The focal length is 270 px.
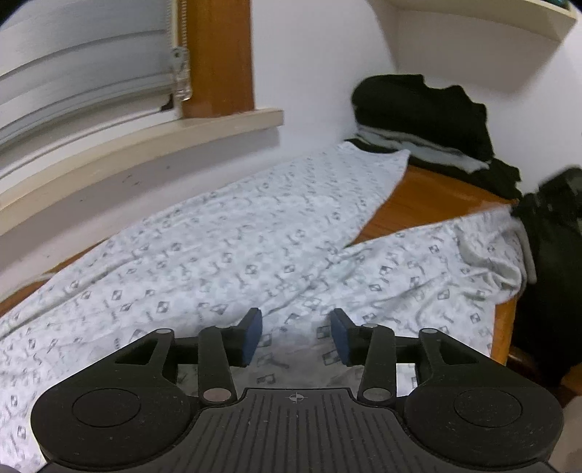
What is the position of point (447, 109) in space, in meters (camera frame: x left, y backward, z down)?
(-0.328, -0.478, -0.308)

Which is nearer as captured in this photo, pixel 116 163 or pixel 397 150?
pixel 116 163

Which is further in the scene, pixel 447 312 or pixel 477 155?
pixel 477 155

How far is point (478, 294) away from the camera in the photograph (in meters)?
0.19

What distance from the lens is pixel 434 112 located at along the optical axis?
477 millimetres

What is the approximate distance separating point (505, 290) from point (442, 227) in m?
0.10

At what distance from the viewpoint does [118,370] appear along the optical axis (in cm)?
6.1

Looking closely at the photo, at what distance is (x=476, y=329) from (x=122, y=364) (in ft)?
0.71

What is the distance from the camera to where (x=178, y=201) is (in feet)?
1.20

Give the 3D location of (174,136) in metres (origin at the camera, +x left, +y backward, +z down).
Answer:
(0.151, -0.292, -0.139)

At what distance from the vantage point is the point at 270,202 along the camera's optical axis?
349 millimetres

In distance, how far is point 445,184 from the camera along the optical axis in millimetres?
443

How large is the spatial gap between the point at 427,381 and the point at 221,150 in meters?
0.41

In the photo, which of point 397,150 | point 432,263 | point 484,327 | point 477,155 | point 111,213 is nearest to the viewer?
point 484,327

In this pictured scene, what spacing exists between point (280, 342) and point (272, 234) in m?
0.14

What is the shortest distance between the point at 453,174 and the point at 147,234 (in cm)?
53.7

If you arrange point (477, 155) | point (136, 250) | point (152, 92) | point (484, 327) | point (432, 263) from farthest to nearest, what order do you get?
point (477, 155) → point (152, 92) → point (136, 250) → point (432, 263) → point (484, 327)

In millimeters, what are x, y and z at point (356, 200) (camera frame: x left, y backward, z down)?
(-78, -356, -67)

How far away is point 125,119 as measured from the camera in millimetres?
328

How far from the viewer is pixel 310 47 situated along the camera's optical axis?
0.42 m

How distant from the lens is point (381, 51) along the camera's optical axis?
0.59m

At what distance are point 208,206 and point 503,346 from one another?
35.3 centimetres

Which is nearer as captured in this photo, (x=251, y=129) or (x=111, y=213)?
(x=111, y=213)
